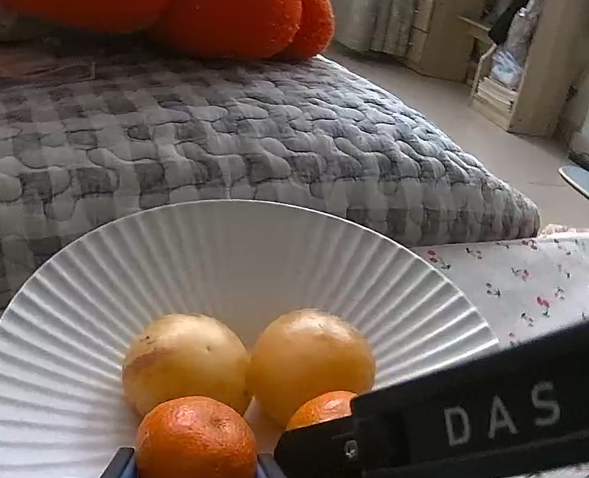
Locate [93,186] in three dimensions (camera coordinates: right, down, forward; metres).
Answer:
(-0.099, -0.029, 0.248)

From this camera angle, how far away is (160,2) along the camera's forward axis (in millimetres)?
317

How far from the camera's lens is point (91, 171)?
25.0cm

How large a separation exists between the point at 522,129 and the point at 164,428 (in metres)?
2.016

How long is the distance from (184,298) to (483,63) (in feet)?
6.622

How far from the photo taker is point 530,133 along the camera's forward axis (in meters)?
1.881

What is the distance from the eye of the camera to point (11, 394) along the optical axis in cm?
15.5

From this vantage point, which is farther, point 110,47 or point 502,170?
point 502,170

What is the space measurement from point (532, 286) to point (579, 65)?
1.885 m

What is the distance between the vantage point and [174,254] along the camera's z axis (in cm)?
24.3

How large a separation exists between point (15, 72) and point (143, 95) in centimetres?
10.5

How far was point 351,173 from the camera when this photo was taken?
0.318 m

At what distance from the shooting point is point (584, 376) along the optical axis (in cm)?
5.7

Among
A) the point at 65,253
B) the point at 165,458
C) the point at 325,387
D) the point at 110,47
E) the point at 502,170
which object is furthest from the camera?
the point at 502,170

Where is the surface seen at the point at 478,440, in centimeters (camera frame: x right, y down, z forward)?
(2.8, 2.8, 6.9)

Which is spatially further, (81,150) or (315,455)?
(81,150)

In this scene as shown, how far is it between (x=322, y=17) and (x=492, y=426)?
0.426 meters

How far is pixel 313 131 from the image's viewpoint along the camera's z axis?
32.3 cm

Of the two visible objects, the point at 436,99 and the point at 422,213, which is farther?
the point at 436,99

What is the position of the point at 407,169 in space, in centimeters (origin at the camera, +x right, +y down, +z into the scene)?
(7.6, -4.7, 34.0)

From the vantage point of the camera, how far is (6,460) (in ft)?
0.434

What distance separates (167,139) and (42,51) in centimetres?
17.2

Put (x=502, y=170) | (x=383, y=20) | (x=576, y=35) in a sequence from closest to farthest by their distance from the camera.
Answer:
1. (x=502, y=170)
2. (x=576, y=35)
3. (x=383, y=20)
